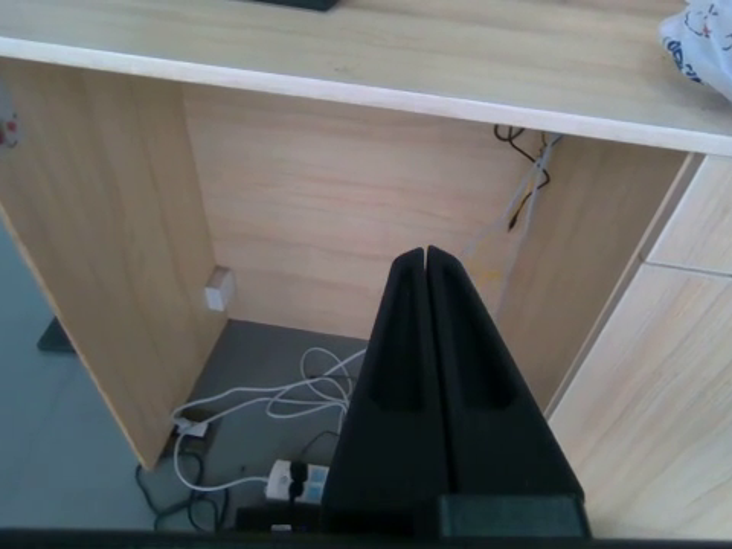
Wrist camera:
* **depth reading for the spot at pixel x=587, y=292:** 63.6 cm
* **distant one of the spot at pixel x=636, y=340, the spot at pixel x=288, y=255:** The spot at pixel x=288, y=255
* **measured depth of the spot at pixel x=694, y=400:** 64.4 cm
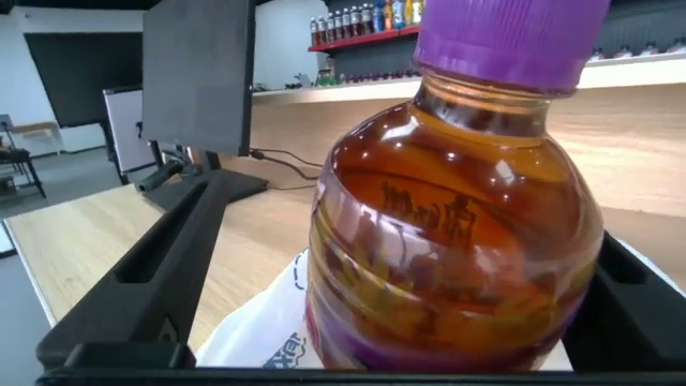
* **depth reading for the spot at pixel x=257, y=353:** 20.0 cm
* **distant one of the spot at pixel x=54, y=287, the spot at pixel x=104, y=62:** The spot at pixel x=104, y=62
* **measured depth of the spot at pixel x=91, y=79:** 259.5 cm
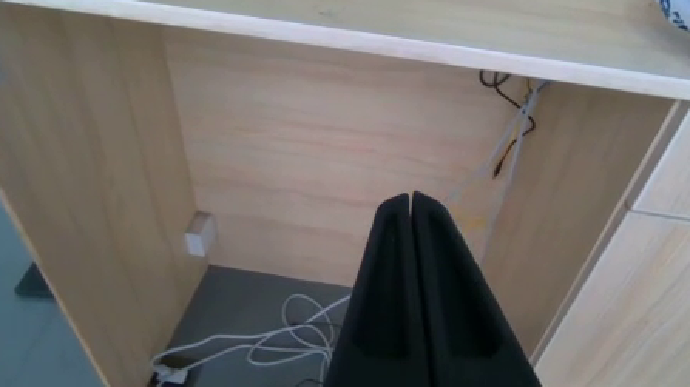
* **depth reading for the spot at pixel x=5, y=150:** 67.6 cm
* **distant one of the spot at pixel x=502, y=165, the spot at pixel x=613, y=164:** The spot at pixel x=502, y=165
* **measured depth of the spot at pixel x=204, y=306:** 131.3 cm
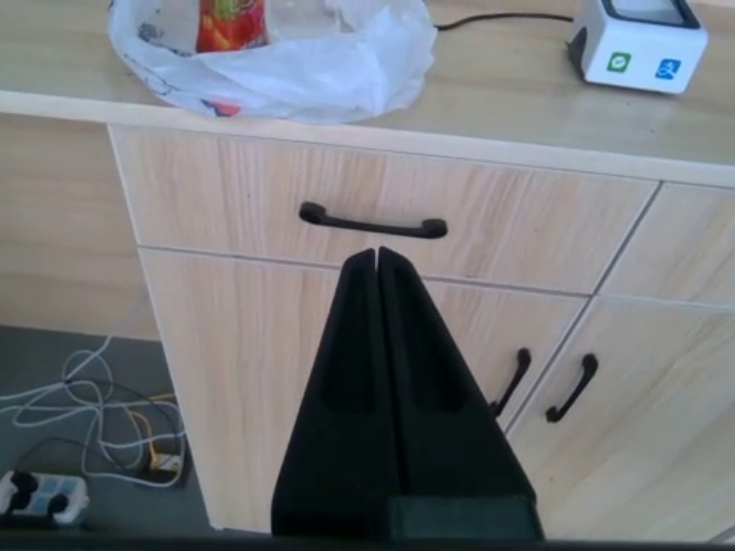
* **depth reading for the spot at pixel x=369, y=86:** 31.9 cm
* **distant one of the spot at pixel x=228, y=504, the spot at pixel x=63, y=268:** The spot at pixel x=63, y=268
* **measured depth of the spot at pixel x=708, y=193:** 41.2 cm
